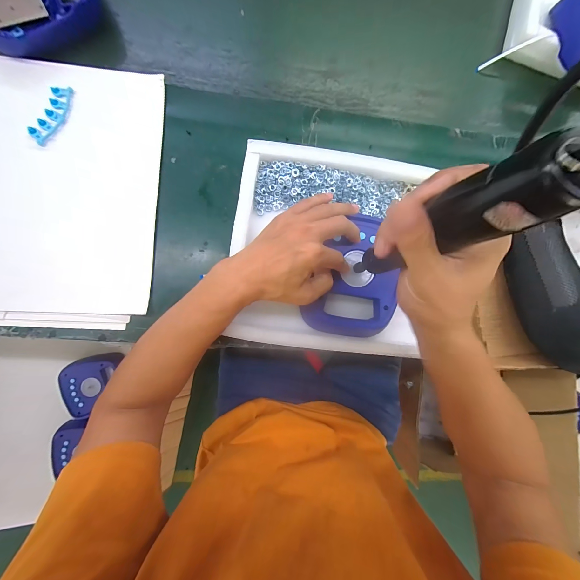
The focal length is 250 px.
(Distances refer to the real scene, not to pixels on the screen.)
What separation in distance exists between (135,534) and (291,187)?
433 millimetres

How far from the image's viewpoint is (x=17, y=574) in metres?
0.187

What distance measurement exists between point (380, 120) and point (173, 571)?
642 millimetres

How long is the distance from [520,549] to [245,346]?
0.361 m

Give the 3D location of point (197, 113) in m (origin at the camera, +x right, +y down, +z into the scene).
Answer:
(-0.151, -0.287, 0.401)

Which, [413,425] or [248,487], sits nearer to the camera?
[248,487]

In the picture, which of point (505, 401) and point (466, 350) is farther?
point (505, 401)

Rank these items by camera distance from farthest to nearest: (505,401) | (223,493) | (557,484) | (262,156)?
(557,484), (262,156), (223,493), (505,401)

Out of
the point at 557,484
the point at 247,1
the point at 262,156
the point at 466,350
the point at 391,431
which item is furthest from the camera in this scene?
the point at 557,484

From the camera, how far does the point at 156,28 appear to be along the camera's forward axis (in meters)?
0.407

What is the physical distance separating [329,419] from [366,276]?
0.283 meters

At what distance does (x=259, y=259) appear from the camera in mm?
287

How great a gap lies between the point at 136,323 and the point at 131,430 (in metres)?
0.143

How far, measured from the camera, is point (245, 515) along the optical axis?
28.6 cm

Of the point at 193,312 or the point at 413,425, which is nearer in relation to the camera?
the point at 193,312

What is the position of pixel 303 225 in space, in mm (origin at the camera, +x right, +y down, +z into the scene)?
(16, -75, 285)

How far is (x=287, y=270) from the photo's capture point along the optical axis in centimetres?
27.6

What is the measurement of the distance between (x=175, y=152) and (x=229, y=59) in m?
0.192

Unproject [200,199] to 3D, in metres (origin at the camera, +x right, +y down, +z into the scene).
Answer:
(-0.143, -0.144, 0.393)

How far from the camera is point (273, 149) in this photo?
367mm

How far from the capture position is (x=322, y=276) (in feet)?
1.009

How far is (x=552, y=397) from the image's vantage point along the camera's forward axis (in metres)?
0.818

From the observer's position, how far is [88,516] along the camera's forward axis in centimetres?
22.0
